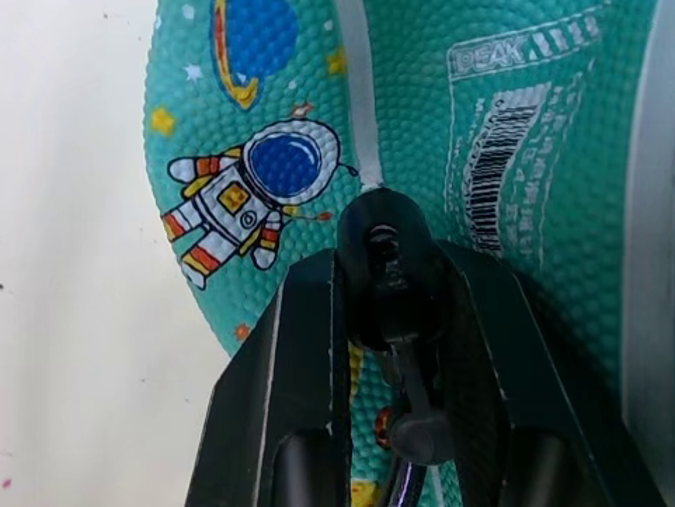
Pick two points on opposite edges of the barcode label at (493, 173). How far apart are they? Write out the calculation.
True size ≈ 2.7 cm
Edge pixels: (474, 241), (518, 90)
Size in pixels = √((518 − 474)² + (241 − 90)²) = 157 px
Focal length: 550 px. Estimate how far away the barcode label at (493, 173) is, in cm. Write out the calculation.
Distance from the camera = focal length × true size ÷ size in pixels = 550 × 2.7 ÷ 157 = 9.5 cm
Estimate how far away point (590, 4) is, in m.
0.09
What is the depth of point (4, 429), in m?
0.14
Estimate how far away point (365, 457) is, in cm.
9.9
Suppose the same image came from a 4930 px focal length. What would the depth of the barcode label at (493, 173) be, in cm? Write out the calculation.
Distance from the camera = focal length × true size ÷ size in pixels = 4930 × 2.7 ÷ 157 = 84.8 cm
